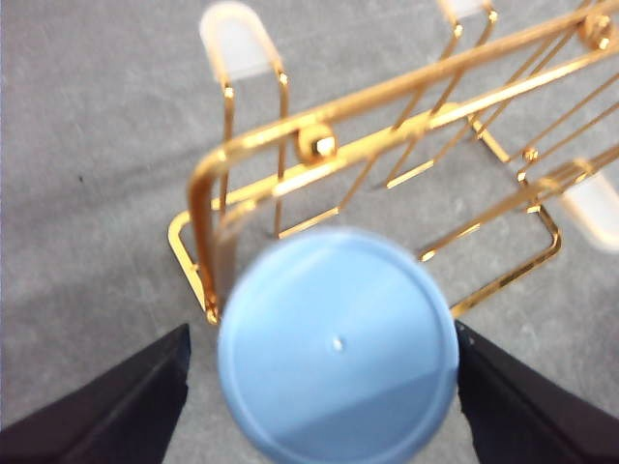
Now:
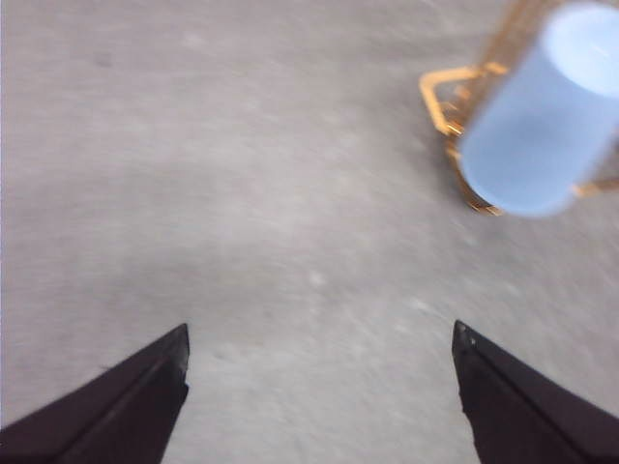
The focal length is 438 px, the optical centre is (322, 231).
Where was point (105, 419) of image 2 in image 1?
on the gripper
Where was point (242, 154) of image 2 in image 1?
out of view
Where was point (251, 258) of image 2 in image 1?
out of view
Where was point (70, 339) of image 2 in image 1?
out of view
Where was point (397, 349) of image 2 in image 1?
out of view
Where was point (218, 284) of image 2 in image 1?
out of view
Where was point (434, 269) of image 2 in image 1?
out of view
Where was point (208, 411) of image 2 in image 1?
out of view
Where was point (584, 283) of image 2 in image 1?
out of view
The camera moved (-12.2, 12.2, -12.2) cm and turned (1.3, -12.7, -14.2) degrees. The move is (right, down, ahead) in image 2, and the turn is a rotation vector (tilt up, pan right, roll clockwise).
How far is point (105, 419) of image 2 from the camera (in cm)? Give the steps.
Same point in image 1: it moves with the camera, so can't triangulate
Depth ≈ 8.2 cm
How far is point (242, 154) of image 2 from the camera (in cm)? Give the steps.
Same point in image 1: out of view, so can't triangulate
Depth ≈ 35.5 cm
